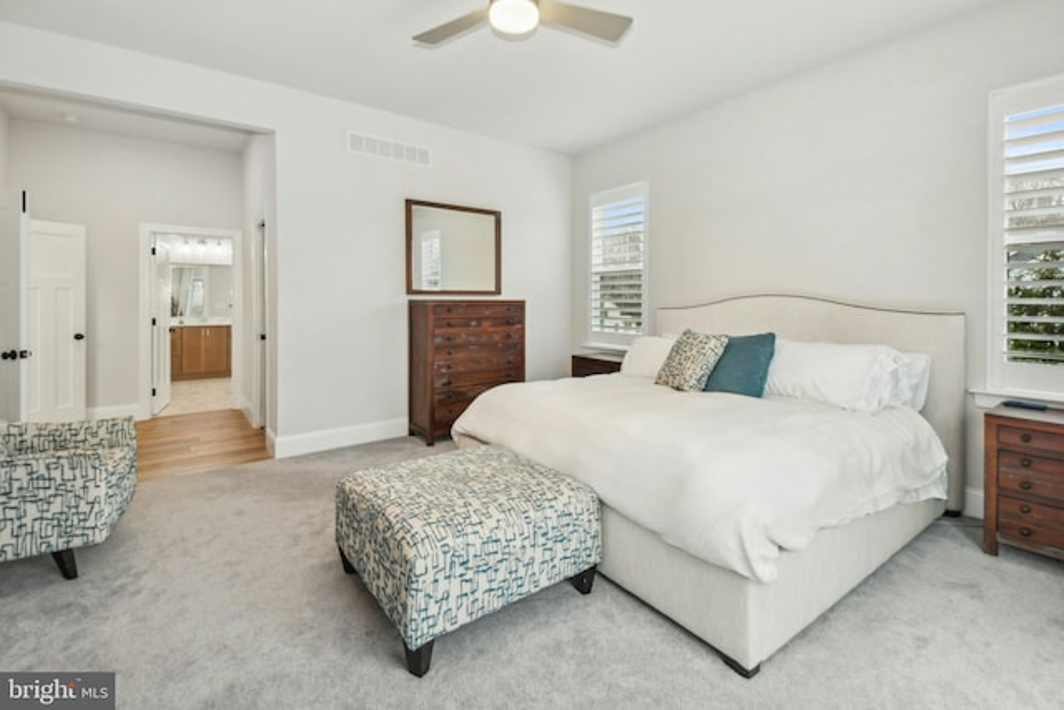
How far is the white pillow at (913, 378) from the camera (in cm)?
290.6
